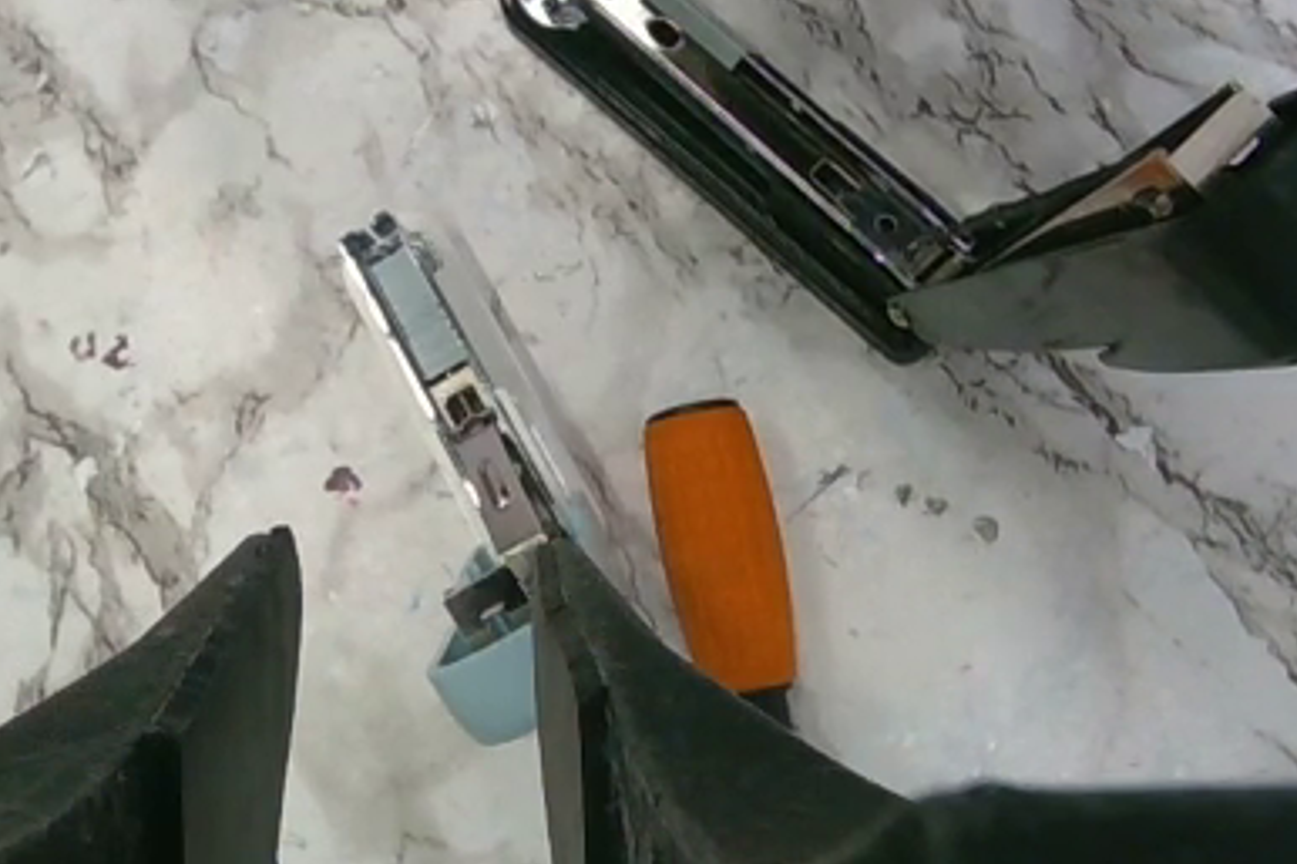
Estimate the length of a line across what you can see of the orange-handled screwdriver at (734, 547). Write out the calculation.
Real size: about 2.6 cm
Edge pixels: (662, 563), (780, 537)
Size in pixels = sqrt((780 - 662)^2 + (563 - 537)^2) = 121 px
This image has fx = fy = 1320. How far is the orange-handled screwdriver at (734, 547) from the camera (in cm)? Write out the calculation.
Distance from the camera = focal length * real size / size in pixels = 1320 * 2.6 / 121 = 28.4 cm
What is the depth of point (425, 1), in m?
0.369
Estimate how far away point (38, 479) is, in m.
0.368
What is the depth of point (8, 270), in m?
0.388
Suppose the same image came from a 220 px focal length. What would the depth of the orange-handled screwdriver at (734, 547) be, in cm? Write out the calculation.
Distance from the camera = focal length * real size / size in pixels = 220 * 2.6 / 121 = 4.7 cm
